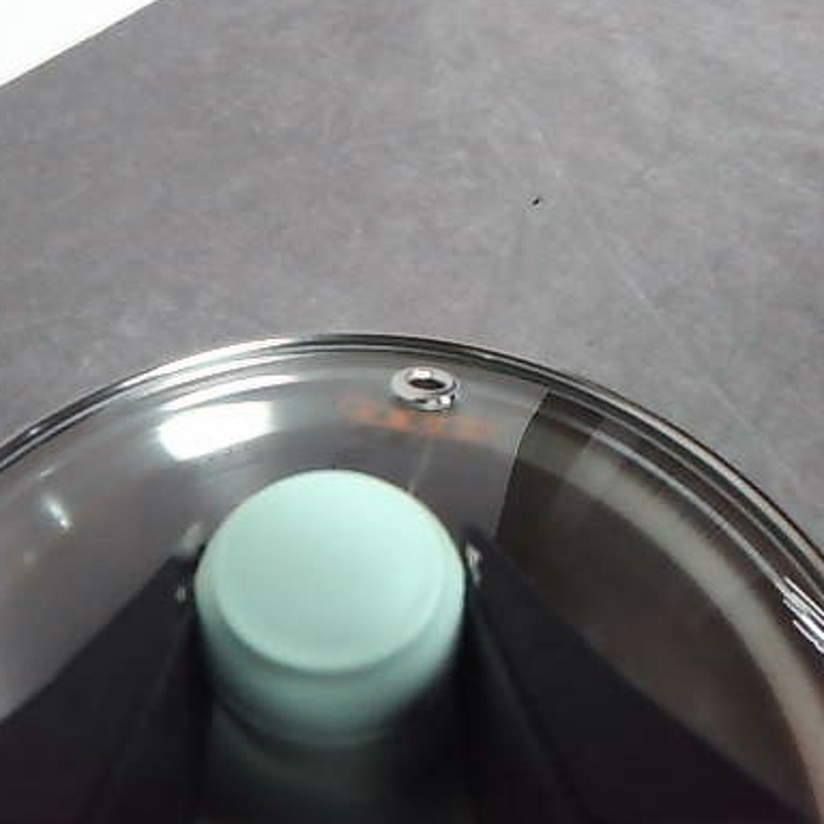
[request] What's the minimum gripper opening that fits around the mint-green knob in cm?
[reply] I'd estimate 2.7 cm.
